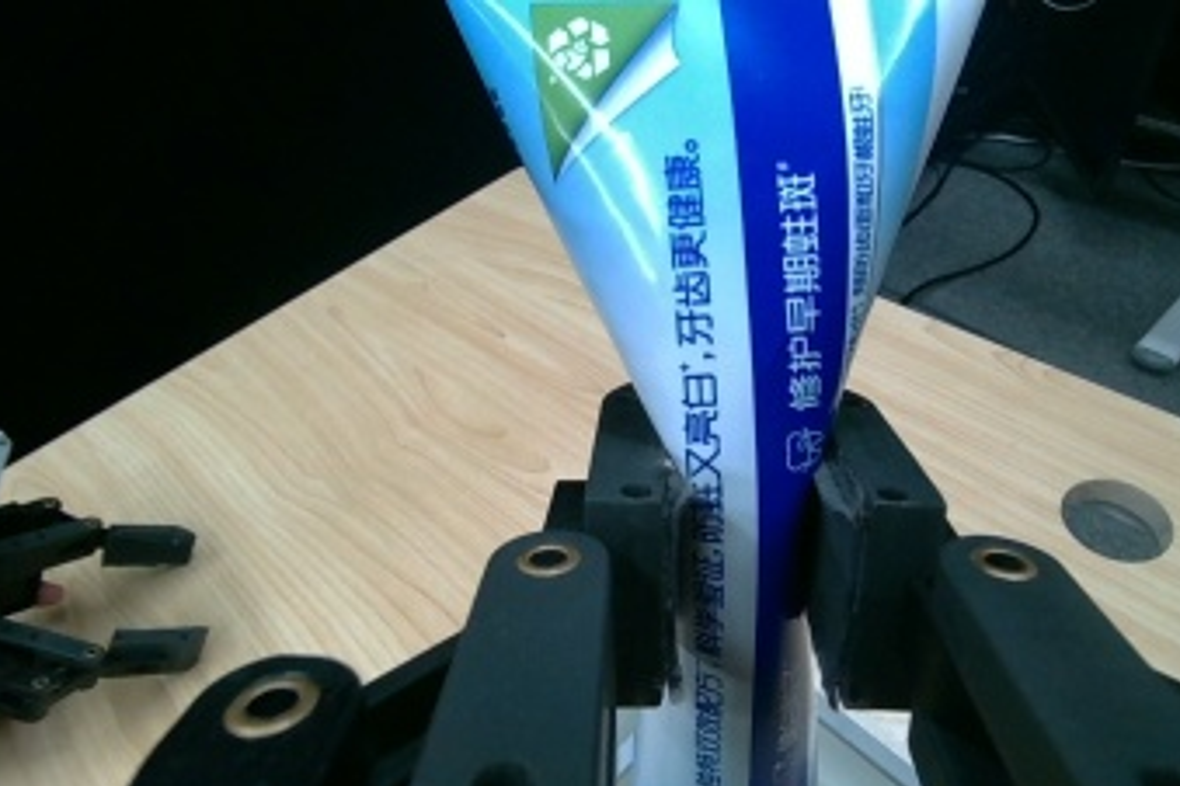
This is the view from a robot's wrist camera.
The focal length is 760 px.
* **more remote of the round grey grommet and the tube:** The round grey grommet
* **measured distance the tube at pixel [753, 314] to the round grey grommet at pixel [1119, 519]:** 37.7 centimeters
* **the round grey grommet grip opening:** 5.0 centimeters
